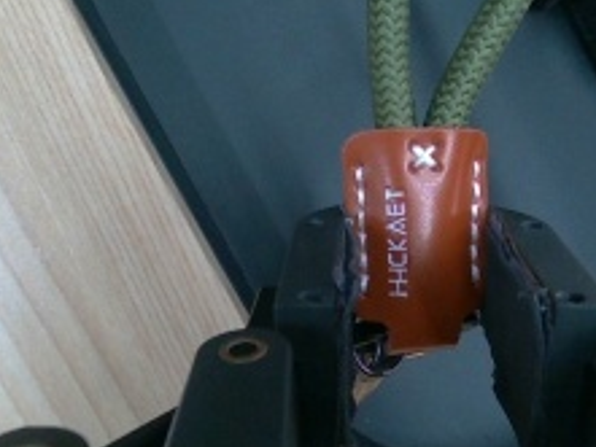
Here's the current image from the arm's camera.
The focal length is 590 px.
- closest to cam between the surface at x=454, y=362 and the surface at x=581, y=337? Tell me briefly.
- It looks like the surface at x=581, y=337 is nearer.
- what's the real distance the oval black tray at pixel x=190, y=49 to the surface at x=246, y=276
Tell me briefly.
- Estimated: 80 mm.
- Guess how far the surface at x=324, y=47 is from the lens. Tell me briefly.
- 206 mm from the camera.
